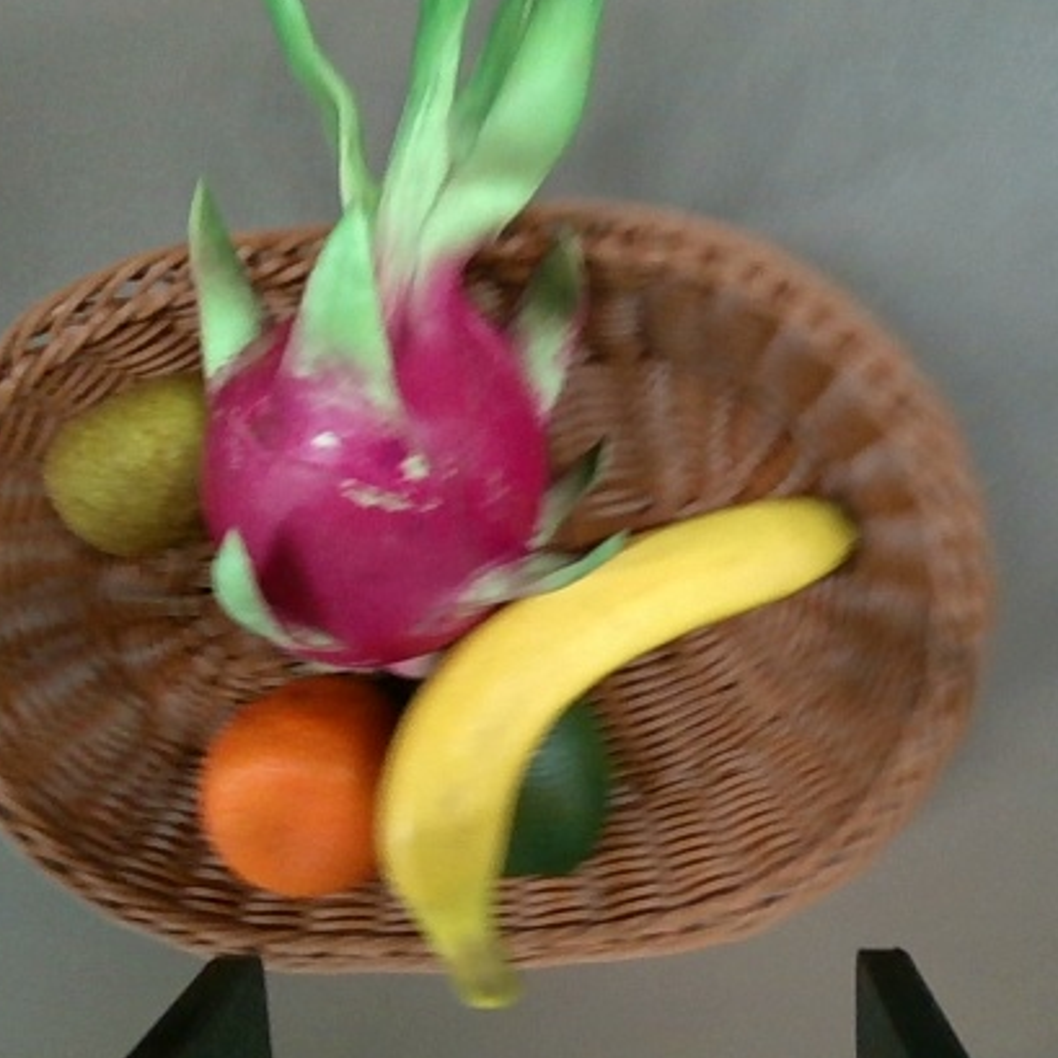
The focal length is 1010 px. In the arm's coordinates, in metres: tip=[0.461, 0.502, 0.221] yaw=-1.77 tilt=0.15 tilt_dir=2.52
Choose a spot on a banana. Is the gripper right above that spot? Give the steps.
Banana: at (552, 660)
Spot straight below the gripper: (632, 614)
Gap right in the picture ~ -0.019 m
Gap up in the picture ~ 0.012 m (measured parallel to the ground, though from here the point appears below the landing spot)
Picture right, in the arm's axes = (cos(yaw), sin(yaw)) = (cos(-1.77), sin(-1.77)) = (-0.198, -0.980)
Picture up, in the arm's axes = (-sin(yaw), cos(yaw)) = (0.980, -0.198)
Move = gap right * picture right + gap up * picture up = -0.019 * (-0.198, -0.980) + 0.012 * (0.980, -0.198) = (0.016, 0.016) m
Goal = tip + move = (0.461, 0.502) + (0.016, 0.016) = (0.477, 0.518) m
Distance to move = sqrt(0.016**2 + 0.016**2) = 0.023 m
Lined up (within 0.02 m)? 0.023 >= 0.02, so no
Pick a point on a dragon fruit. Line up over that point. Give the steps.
Dragon fruit: at (378, 459)
Spot straight below the gripper: (632, 614)
Gap right in the picture ~ -0.053 m
Gap up in the picture ~ 0.073 m
Picture right, in the arm's axes = (cos(yaw), sin(yaw)) = (cos(-1.77), sin(-1.77)) = (-0.198, -0.980)
Picture up, in the arm's axes = (-sin(yaw), cos(yaw)) = (0.980, -0.198)
Move = gap right * picture right + gap up * picture up = -0.053 * (-0.198, -0.980) + 0.073 * (0.980, -0.198) = (0.082, 0.037) m
Goal = tip + move = (0.461, 0.502) + (0.082, 0.037) = (0.543, 0.539) m
Distance to move = sqrt(0.082**2 + 0.037**2) = 0.090 m
Lined up before the move (within 0.02 m)? 0.090 >= 0.02, so no
